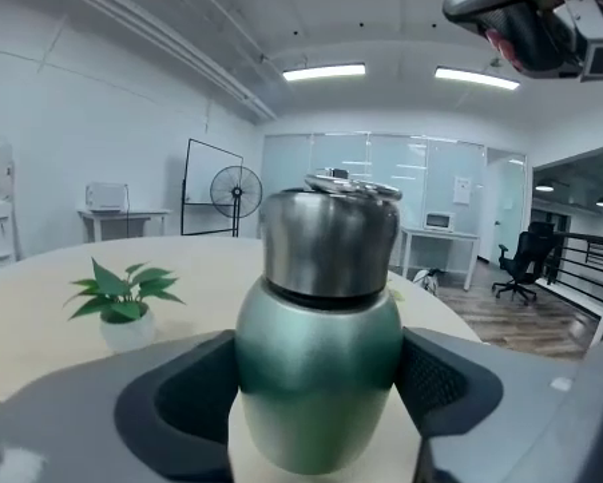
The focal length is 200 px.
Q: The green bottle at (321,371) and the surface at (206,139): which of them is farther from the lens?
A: surface at (206,139)
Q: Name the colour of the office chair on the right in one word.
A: Black
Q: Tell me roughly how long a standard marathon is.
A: About 42.2 kilometres.
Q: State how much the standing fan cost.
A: Can't tell from the photo.
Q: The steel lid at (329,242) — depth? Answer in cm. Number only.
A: 8.7
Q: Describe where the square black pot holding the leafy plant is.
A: The leafy plant is on the table at the left, but its pot is round and white, not square and black.
